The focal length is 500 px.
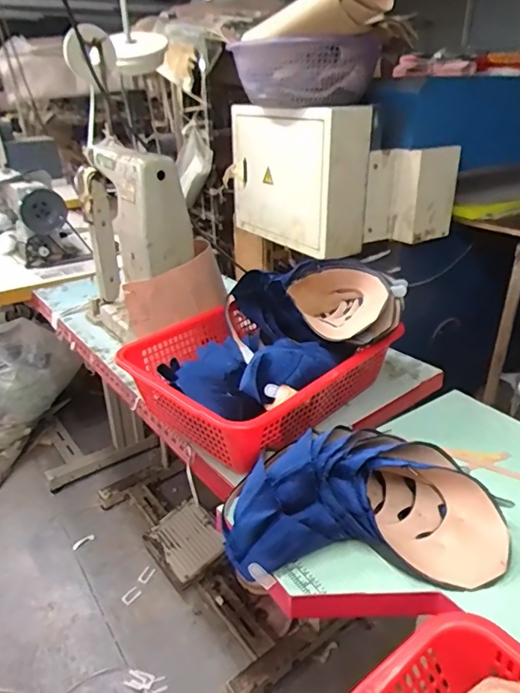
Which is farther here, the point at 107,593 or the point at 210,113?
the point at 210,113

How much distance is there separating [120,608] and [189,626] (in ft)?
0.67

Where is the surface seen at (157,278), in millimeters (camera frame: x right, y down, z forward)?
(-183, -122, 883)

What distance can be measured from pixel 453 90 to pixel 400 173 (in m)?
0.30

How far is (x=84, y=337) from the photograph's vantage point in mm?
1123

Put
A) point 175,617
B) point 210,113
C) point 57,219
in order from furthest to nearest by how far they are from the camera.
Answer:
point 210,113
point 57,219
point 175,617

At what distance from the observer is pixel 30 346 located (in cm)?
159.5

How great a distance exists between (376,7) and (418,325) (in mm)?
890

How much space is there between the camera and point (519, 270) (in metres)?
1.29

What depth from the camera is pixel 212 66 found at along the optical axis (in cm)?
222.5

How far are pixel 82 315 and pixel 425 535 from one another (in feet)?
3.00

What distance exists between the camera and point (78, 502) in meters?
1.64

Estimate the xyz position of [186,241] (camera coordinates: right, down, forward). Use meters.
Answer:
(-0.135, -0.193, 0.910)

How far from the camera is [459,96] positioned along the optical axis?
1.40 m

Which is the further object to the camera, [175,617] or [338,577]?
[175,617]

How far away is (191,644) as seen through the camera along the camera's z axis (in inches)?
47.91

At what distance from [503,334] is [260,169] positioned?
840 millimetres

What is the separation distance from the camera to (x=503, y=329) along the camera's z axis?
53.22 inches

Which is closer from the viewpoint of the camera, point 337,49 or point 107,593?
point 337,49

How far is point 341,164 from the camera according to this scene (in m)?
1.25

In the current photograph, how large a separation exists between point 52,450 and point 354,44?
161.6cm

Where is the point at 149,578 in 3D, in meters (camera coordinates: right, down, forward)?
(-0.307, 0.641, 1.369)

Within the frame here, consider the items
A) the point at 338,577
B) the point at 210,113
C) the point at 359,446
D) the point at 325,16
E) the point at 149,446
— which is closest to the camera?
the point at 338,577
